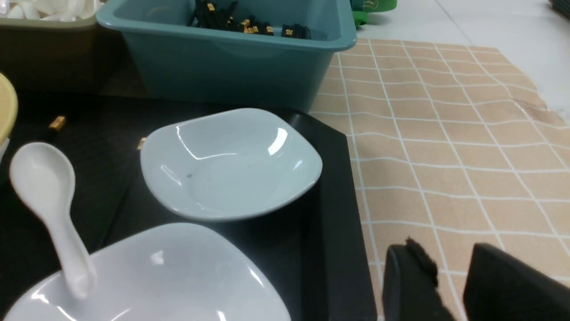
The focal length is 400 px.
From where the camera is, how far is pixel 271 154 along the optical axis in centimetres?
33.8

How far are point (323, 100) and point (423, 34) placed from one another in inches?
10.62

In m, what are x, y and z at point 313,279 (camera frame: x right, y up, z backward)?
(0.012, -0.067, -0.242)

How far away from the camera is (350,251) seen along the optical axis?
0.238 m

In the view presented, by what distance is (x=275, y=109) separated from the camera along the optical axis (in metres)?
0.380

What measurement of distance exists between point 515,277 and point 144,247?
8.00 inches

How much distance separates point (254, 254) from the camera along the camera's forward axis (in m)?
0.266

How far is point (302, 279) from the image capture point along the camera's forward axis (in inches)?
9.96

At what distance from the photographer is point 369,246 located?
0.908 ft

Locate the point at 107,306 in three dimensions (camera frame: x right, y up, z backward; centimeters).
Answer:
(-10.2, -7.7, -22.4)

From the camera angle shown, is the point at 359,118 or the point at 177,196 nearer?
the point at 177,196

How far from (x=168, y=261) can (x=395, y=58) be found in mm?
411

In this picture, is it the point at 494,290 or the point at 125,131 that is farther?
the point at 125,131

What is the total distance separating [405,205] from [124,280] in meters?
0.203

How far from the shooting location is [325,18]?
1.535 feet

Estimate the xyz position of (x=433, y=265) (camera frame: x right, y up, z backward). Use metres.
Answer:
(0.034, -0.024, -0.098)

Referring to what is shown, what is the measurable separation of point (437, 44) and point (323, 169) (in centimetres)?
38.0

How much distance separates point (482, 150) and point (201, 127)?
0.837ft

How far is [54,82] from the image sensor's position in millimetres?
391

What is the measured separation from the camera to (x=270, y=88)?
372 millimetres

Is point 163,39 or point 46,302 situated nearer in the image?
point 46,302

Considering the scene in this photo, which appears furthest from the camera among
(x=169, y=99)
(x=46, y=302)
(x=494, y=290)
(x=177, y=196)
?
(x=169, y=99)

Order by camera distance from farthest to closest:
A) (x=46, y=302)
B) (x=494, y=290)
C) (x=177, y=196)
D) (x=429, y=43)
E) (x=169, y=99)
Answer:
(x=429, y=43), (x=169, y=99), (x=177, y=196), (x=46, y=302), (x=494, y=290)
